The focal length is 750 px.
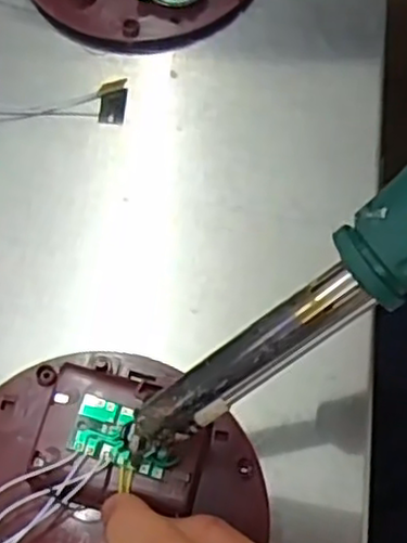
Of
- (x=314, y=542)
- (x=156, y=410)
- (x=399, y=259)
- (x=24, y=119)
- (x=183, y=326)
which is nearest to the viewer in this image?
(x=399, y=259)

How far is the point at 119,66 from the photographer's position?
1.190 feet

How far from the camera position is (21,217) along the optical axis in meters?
0.33

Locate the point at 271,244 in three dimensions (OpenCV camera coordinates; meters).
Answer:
(0.028, -0.011, 0.324)

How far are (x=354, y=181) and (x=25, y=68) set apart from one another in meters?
0.16

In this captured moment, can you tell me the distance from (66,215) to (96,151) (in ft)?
0.12

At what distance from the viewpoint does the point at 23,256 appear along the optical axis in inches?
12.57

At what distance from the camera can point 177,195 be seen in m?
0.33

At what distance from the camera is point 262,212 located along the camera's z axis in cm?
33.1

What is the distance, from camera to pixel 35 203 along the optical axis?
329 millimetres

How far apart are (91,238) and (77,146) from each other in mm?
48

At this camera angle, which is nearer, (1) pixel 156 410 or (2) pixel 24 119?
(1) pixel 156 410

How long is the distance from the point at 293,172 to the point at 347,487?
0.547 feet

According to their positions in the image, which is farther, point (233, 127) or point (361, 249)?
point (233, 127)

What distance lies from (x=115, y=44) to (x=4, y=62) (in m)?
0.05

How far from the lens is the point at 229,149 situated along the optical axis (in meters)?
0.34

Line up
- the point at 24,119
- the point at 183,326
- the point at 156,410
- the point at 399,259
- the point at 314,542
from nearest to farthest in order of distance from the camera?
the point at 399,259
the point at 156,410
the point at 183,326
the point at 24,119
the point at 314,542

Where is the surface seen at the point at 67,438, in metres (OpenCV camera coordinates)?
(-0.049, 0.060, 0.262)

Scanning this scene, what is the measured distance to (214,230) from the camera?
0.33m

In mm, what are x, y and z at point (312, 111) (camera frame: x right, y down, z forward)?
(49, -73, 360)

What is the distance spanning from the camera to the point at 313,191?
13.27 inches

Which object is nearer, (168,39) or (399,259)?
(399,259)

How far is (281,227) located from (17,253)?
114 mm
